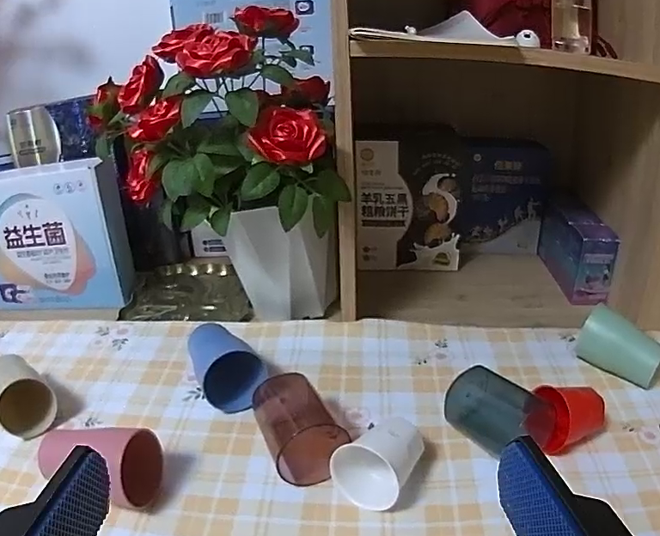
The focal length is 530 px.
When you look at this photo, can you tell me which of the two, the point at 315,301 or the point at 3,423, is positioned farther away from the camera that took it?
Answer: The point at 315,301 is the more distant one.
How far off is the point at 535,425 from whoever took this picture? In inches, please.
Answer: About 17.3 inches.
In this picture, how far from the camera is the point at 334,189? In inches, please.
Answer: It's about 23.5 inches away.
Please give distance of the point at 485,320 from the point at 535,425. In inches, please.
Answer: Close to 12.5 inches.
